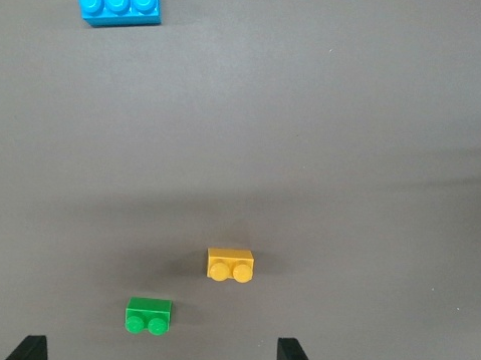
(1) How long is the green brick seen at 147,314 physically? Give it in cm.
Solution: 6.4cm
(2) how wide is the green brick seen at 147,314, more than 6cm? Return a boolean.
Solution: False
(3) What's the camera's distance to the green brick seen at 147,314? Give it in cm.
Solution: 55.0cm
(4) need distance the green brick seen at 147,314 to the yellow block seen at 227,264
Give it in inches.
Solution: 5.3in
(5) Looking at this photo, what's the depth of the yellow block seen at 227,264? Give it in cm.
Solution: 53.1cm
